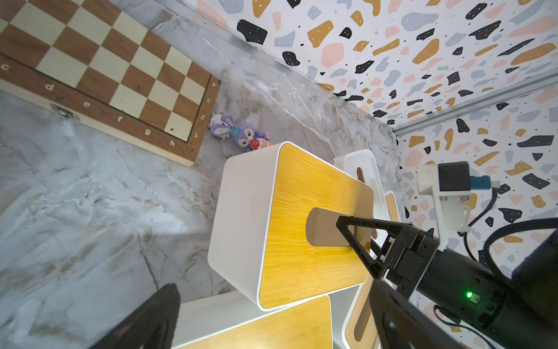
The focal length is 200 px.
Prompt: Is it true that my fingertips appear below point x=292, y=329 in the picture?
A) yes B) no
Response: B

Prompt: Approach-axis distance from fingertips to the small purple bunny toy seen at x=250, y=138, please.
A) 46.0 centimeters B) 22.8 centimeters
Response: B

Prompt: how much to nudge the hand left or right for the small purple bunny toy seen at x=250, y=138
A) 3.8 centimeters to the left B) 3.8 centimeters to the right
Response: A

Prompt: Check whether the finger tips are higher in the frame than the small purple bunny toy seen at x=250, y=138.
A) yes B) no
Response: B

